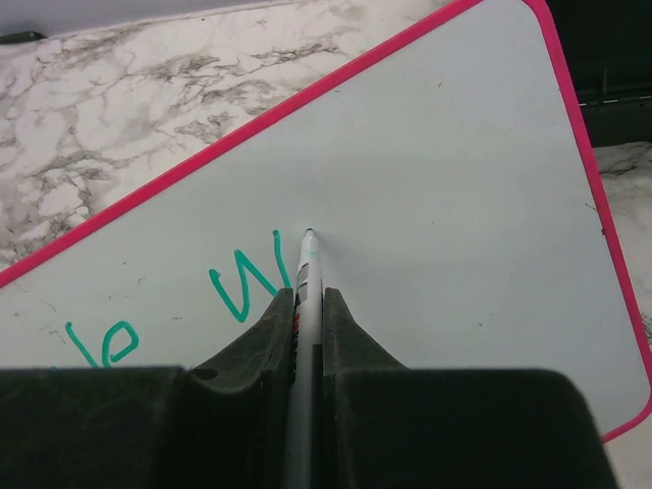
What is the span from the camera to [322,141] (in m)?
0.174

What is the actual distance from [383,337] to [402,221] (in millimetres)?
62

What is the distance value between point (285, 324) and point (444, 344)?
0.136 m

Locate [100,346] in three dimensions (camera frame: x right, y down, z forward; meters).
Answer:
(-0.110, 0.048, 0.191)

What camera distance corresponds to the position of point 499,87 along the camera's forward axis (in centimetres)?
17.5

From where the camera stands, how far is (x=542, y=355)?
227 mm

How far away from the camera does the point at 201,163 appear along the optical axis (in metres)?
0.171

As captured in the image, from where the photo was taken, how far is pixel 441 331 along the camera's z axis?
0.694 feet

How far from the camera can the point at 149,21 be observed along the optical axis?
1.702 ft

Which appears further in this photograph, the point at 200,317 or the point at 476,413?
the point at 200,317

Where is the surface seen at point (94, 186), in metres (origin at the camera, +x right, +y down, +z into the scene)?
(-0.267, -0.068, 0.451)

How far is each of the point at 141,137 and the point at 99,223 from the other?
33.0 centimetres

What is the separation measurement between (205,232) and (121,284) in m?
0.046

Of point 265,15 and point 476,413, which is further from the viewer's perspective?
point 265,15

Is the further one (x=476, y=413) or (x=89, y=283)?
(x=89, y=283)

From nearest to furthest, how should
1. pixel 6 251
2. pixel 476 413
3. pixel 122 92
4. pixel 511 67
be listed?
pixel 476 413, pixel 511 67, pixel 6 251, pixel 122 92

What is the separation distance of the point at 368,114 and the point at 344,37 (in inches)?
12.43

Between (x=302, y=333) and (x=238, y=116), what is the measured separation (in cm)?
37.6

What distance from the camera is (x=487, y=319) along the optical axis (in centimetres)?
21.4

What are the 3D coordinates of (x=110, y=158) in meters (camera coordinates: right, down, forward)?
(-0.252, -0.102, 0.459)

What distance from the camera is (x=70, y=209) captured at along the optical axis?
449mm

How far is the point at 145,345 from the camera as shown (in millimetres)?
193

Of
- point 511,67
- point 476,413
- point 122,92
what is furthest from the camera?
point 122,92
